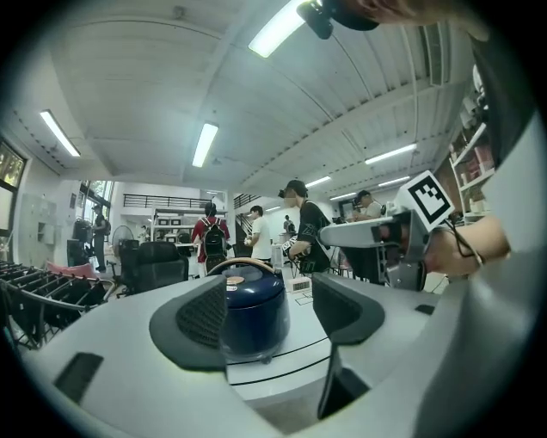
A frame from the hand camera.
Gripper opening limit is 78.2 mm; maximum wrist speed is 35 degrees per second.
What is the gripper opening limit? The gripper opening limit is 78.2 mm.
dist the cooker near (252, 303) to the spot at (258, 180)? approximately 3.59 m
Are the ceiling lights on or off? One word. On
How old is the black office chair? can't tell from the photo
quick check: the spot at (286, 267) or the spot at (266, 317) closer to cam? the spot at (266, 317)
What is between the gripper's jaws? a dark blue pot-like appliance
